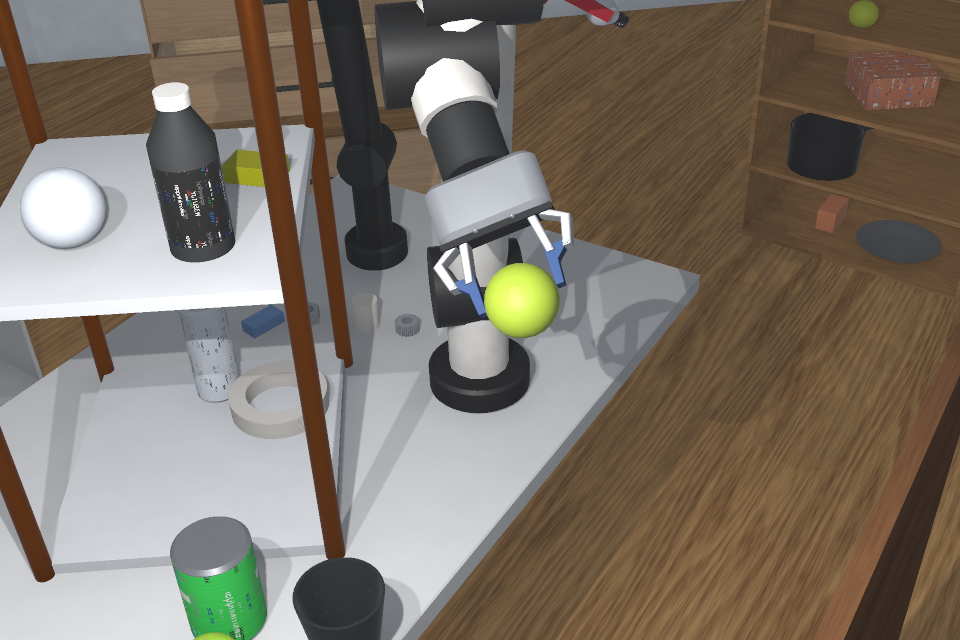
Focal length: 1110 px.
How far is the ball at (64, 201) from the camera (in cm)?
98.5
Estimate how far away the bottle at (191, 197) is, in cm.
97.5
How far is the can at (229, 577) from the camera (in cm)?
98.7
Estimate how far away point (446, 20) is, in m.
0.958
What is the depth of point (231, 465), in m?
1.244
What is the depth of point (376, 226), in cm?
155.7
